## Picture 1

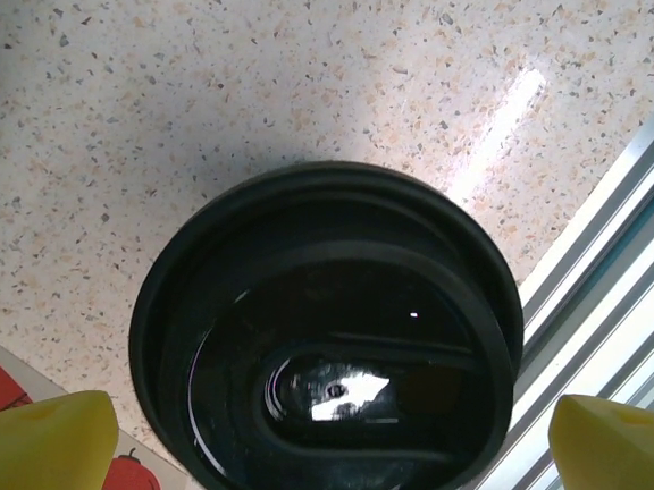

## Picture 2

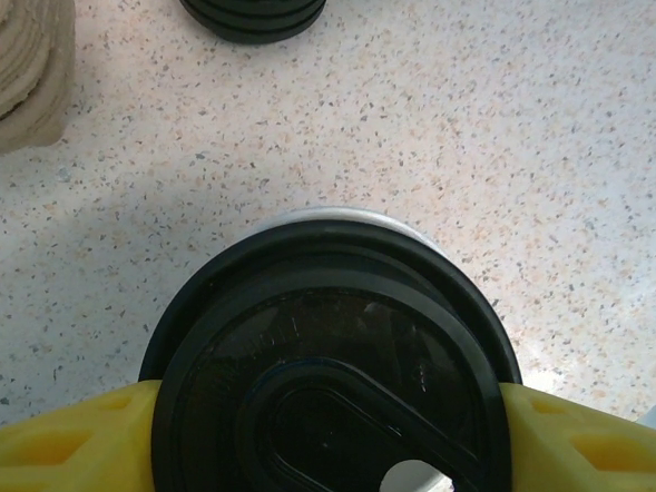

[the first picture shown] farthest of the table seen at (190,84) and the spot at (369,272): The table seen at (190,84)
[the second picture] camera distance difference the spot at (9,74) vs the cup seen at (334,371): 7.9 centimetres
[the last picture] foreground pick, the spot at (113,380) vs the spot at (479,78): The spot at (113,380)
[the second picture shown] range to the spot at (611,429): 7.0 centimetres
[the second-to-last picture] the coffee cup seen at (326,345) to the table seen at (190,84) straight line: 13.7 centimetres
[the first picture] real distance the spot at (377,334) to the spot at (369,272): 1.4 centimetres
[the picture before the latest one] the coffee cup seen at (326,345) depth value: 8.6 centimetres
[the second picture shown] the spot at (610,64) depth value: 28.5 centimetres
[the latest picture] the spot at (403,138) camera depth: 25.7 centimetres
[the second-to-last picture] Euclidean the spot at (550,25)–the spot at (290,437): 18.6 centimetres
